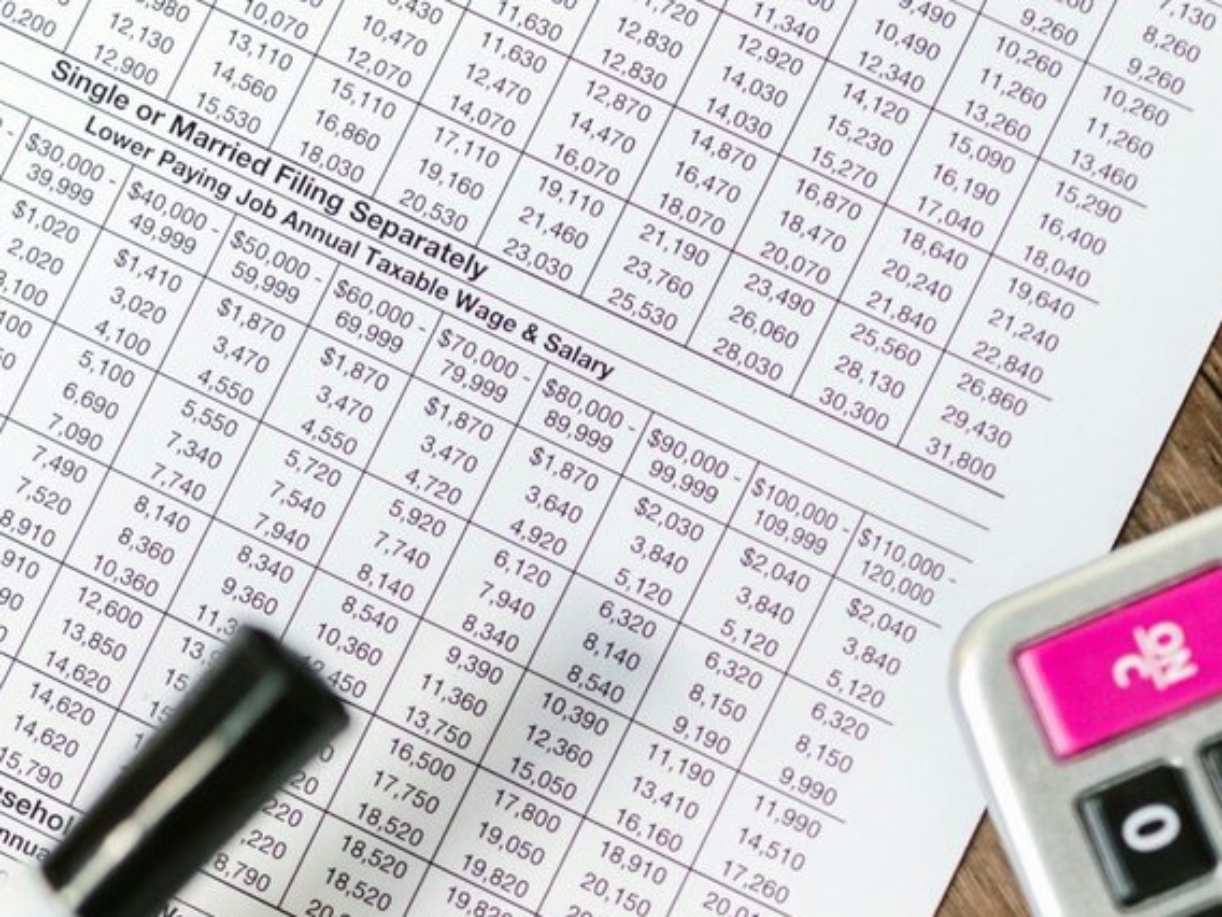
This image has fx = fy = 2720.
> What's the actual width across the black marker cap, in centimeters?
1.3 cm.
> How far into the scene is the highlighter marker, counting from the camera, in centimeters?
27.9 cm.
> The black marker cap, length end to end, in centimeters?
3.4 cm.
